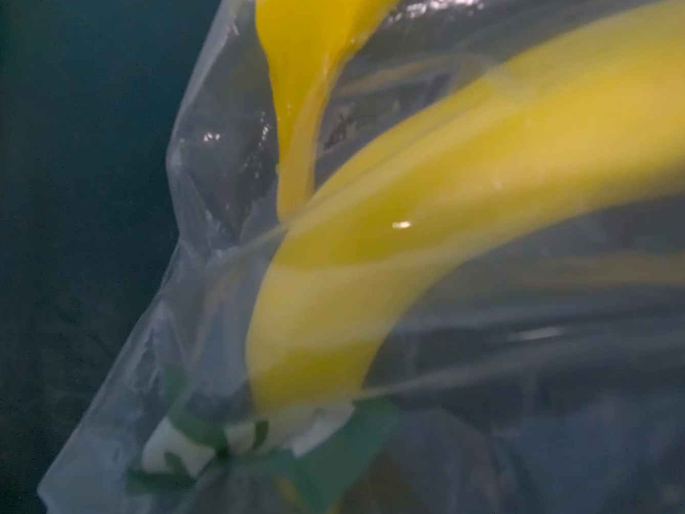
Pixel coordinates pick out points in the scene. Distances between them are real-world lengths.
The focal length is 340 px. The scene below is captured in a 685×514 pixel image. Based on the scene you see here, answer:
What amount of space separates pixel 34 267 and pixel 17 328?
21 mm

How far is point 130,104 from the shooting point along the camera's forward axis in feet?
0.360

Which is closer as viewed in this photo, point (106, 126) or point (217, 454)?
point (217, 454)

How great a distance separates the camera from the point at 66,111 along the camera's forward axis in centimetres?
11.1

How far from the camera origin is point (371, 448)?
7.8cm

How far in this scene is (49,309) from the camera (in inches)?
4.27

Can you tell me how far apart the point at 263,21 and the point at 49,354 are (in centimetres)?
12.3

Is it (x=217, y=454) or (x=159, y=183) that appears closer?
(x=217, y=454)

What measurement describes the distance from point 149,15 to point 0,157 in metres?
0.077

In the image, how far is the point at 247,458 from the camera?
0.277 ft

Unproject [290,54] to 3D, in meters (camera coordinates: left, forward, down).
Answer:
(0.013, 0.079, -0.046)

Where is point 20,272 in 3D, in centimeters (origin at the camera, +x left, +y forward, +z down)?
(11.7, 10.9, 0.5)

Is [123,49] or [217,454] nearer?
[217,454]

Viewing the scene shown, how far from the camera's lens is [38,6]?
0.365 feet

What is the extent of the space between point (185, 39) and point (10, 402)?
0.438ft

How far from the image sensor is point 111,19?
110mm

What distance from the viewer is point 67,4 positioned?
111 millimetres

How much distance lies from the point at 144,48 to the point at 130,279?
0.254 ft

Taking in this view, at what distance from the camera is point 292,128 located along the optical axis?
89 millimetres

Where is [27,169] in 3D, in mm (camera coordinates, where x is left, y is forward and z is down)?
(119, 111, -31)
